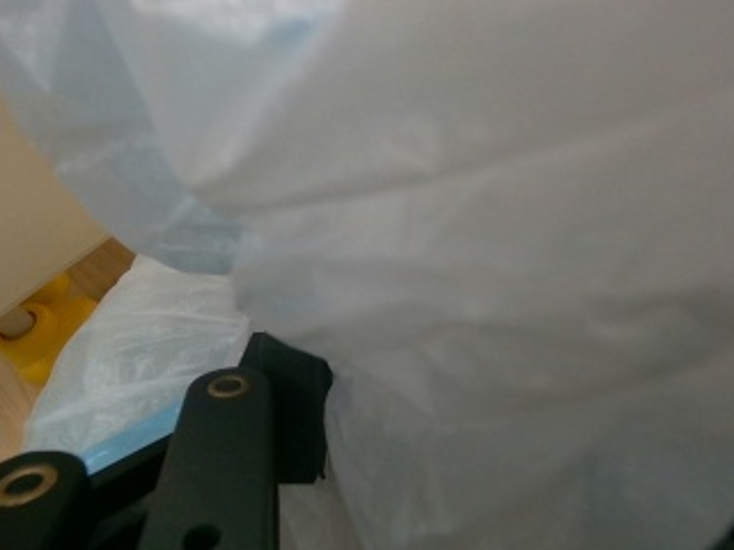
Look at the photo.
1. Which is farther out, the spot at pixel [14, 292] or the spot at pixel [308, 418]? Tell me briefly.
Farther: the spot at pixel [14, 292]
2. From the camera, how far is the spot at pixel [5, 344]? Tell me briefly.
It's about 21.2 centimetres away.
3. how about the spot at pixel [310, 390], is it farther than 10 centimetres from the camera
No
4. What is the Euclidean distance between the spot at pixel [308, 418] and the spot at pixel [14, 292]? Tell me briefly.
Close to 14.4 centimetres.
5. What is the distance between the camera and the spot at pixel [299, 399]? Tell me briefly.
The spot at pixel [299, 399] sits about 7.9 centimetres away.
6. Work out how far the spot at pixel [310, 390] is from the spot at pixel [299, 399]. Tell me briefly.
Roughly 0.2 centimetres.
